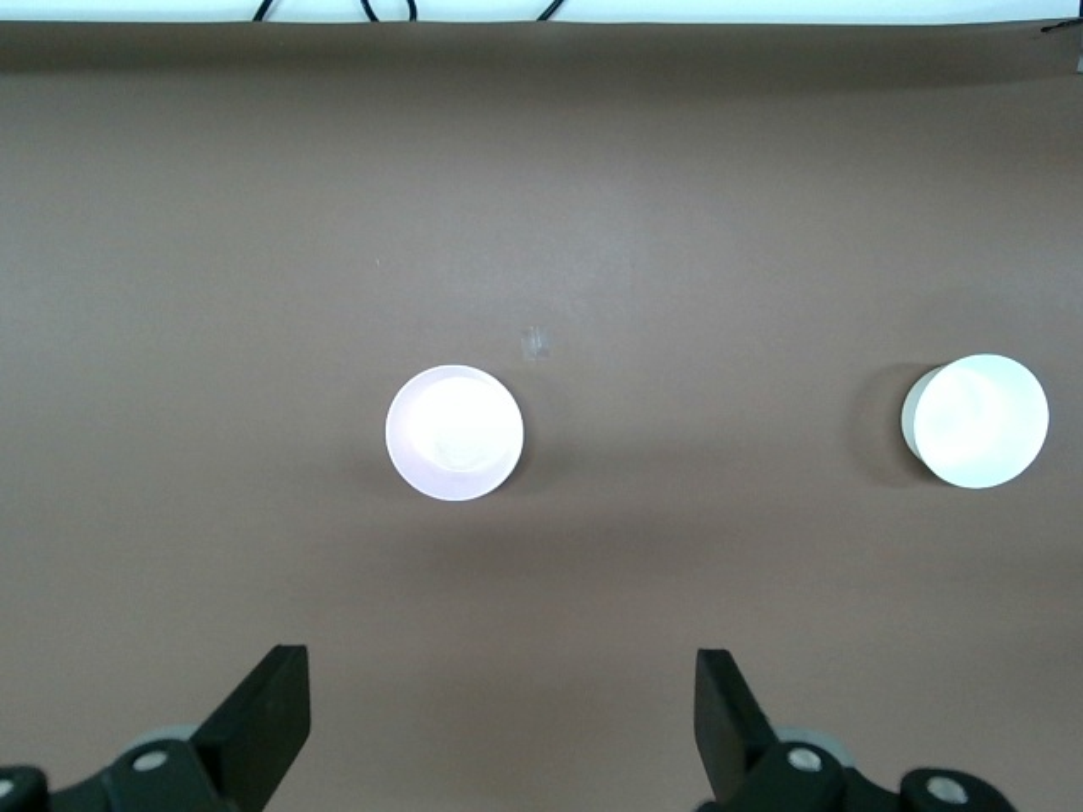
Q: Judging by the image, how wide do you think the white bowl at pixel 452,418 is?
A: 12.1 cm.
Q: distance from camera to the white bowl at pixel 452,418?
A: 60.5 cm.
